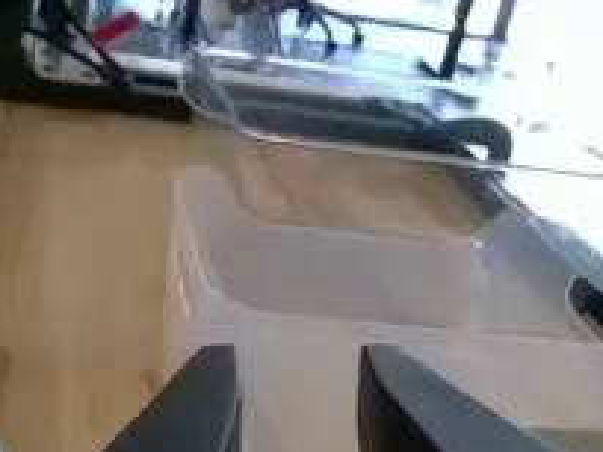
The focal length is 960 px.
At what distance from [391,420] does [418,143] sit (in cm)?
72.3

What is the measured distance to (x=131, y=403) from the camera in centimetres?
39.4

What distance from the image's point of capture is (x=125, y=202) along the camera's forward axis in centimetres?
58.9

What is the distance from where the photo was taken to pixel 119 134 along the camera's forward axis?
703 millimetres

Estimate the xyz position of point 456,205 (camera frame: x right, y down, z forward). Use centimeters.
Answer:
(11.2, -1.5, 71.6)

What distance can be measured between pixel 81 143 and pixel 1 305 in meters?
0.243

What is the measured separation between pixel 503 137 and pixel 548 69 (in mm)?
4071

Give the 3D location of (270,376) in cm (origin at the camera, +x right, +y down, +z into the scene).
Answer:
(-1.2, 5.4, 34.4)

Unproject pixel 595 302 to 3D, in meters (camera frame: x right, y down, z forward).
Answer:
(0.137, 0.036, 0.462)

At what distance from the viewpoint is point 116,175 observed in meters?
0.629

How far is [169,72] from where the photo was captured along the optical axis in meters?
0.811

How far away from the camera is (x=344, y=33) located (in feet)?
14.926

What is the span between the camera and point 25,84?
0.720 m

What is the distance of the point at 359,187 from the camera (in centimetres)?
70.4

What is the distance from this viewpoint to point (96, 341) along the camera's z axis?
1.418ft
